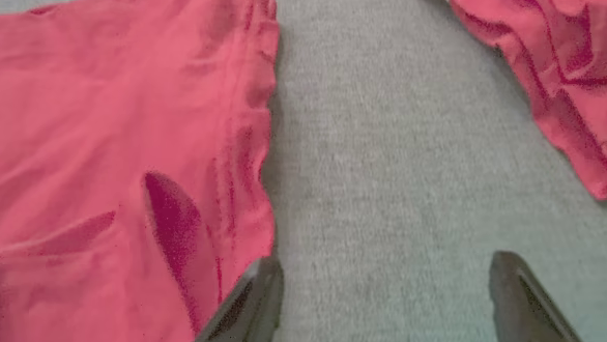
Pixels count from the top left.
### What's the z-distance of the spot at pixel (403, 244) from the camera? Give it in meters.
about 0.140 meters

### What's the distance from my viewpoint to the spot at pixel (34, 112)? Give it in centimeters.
about 19.0 centimeters

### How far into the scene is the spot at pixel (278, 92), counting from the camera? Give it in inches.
about 7.5 inches

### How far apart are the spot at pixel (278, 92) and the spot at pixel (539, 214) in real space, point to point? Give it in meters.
about 0.099 meters

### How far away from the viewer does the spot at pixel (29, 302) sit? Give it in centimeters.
about 13.0 centimeters

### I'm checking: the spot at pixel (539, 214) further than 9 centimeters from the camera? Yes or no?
yes

